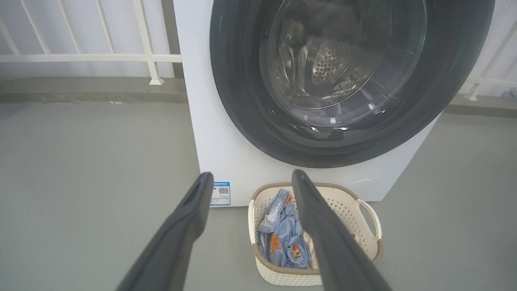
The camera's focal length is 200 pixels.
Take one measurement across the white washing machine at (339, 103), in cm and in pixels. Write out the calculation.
Real span ≈ 50.8 cm
Endpoints: (189, 103), (447, 103)
Apparent span = 447 - 189 = 258 px
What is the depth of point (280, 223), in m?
0.492
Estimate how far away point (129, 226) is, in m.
0.532
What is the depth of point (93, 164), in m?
0.702
